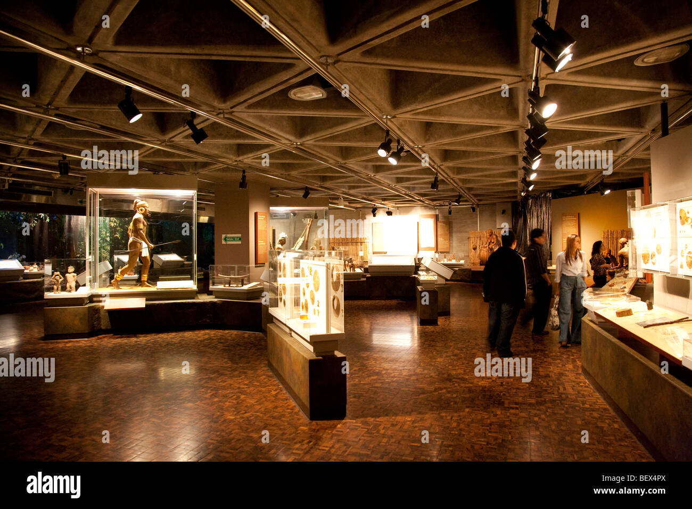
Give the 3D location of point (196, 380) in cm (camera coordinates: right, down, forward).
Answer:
(-181, 153, 489)

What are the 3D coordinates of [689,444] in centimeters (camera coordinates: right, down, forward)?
(201, 111, 237)

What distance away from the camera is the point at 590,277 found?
35.6ft

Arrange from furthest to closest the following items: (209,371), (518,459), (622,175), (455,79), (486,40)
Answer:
(622,175) → (209,371) → (455,79) → (486,40) → (518,459)

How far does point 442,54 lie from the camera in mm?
3555

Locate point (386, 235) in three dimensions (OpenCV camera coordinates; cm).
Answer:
(178, -84, 1784)

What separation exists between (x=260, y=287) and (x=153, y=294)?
2133 millimetres

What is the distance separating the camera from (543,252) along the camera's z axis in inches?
269

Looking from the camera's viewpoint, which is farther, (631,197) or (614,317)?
(631,197)

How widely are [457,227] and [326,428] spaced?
16.1 meters

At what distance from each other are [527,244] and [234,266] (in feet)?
40.0

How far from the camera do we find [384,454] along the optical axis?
3.04 metres

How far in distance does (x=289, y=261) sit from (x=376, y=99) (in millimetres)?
2126

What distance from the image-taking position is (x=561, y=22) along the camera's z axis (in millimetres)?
3527

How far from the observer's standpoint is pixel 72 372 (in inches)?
209

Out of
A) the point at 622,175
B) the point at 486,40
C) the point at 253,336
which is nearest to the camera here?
the point at 486,40

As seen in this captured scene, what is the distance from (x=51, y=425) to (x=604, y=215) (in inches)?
521

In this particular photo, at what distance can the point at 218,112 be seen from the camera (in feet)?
16.8

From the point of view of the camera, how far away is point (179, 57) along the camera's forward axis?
357cm

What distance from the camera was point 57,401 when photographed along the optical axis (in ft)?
14.1

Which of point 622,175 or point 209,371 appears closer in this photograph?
point 209,371

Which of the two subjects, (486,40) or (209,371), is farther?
(209,371)
